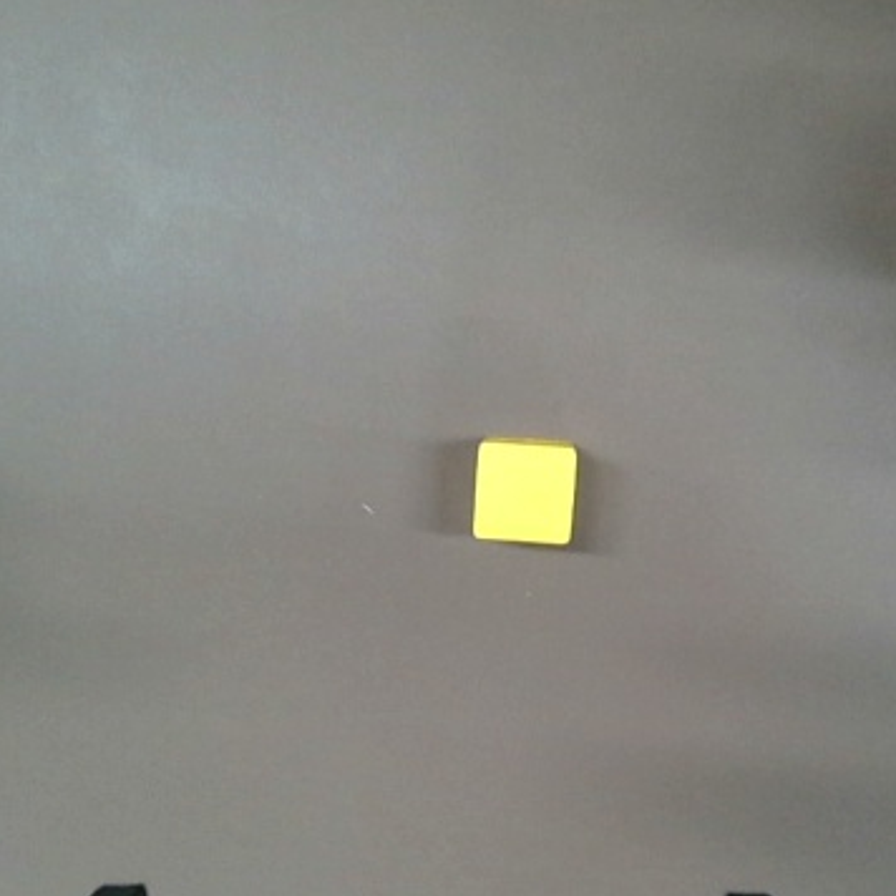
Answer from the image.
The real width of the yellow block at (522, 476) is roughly 5.0cm.
